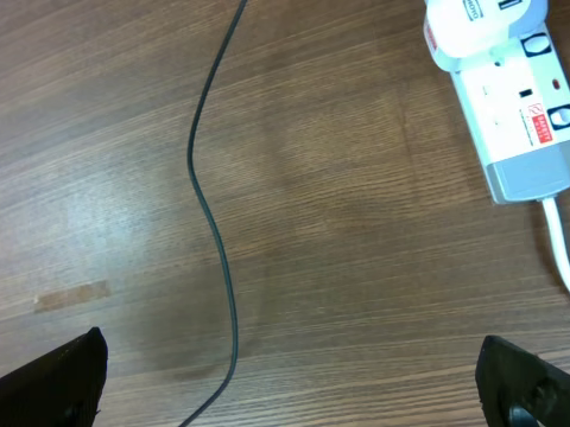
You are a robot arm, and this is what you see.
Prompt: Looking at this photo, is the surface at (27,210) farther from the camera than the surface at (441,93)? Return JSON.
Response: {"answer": true}

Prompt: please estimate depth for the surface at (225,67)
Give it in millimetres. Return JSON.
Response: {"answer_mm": 342}

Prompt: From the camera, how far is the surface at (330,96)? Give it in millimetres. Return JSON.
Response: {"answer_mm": 317}

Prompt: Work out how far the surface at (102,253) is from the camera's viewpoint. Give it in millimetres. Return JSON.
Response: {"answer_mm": 364}

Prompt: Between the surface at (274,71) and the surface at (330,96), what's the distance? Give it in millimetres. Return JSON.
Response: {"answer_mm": 54}

